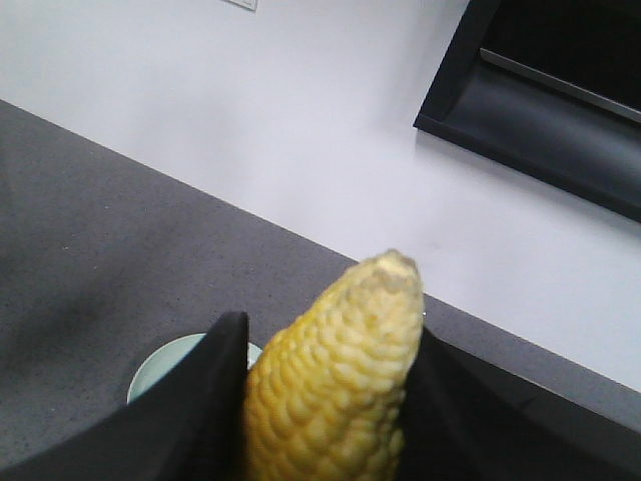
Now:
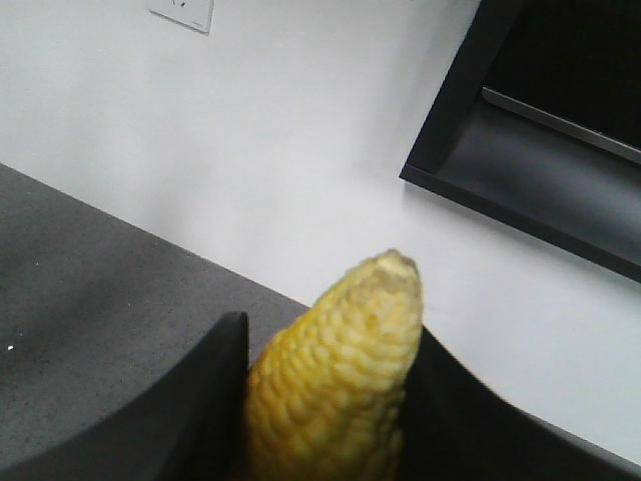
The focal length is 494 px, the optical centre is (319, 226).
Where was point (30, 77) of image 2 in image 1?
[97, 51]
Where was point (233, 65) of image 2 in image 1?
[274, 37]
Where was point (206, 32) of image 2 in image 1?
[254, 10]
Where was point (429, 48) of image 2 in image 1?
[437, 20]
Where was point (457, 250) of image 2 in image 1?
[459, 192]
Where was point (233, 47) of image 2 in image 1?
[275, 22]
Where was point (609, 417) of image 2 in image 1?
[588, 337]
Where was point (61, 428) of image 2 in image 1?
[143, 325]
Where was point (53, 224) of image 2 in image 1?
[115, 178]
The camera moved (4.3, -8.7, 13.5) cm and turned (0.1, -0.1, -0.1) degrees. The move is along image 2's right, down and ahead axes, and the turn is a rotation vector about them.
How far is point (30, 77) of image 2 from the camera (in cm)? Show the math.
In image 1: (97, 51)
Lens distortion: small
Corrected for the turn = (97, 51) rotated by (-0.1, 0.1, 0.1) degrees = (98, 52)
Parallax in x = 98 - 30 = 68 px
Pixels from centre = 98 - 319 = -221 px
Depth = (focal length * move right - pixels from centre * move ahead) / parallax = (494 * 4.3 - (-221) * 13.5) / 68 = (2124.2 - (-2983.5)) / 68 = 5107.7 / 68 = 75.1 cm
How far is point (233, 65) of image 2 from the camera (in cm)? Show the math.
In image 1: (274, 37)
Lens distortion: small
Corrected for the turn = (274, 37) rotated by (-0.1, 0.1, 0.1) degrees = (275, 38)
Parallax in x = 275 - 233 = 42 px
Pixels from centre = 275 - 319 = -44 px
Depth = (focal length * move right - pixels from centre * move ahead) / parallax = (494 * 4.3 - (-44) * 13.5) / 42 = (2124.2 - (-594)) / 42 = 2718.2 / 42 = 64.7 cm
